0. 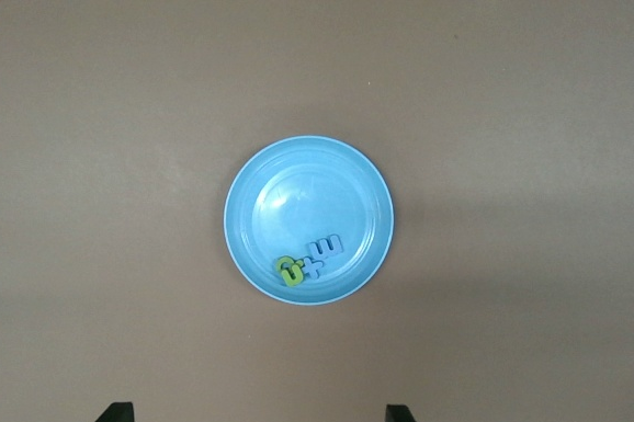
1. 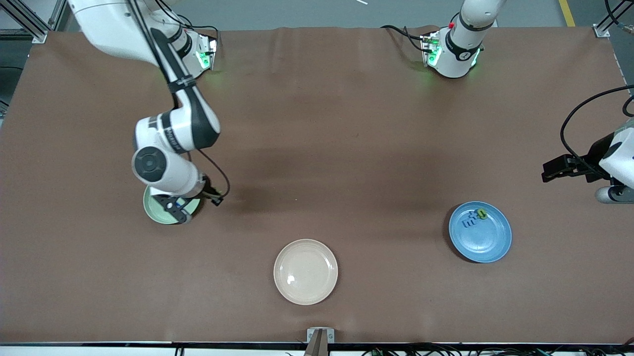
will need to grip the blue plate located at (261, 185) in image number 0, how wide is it About 20.0 cm
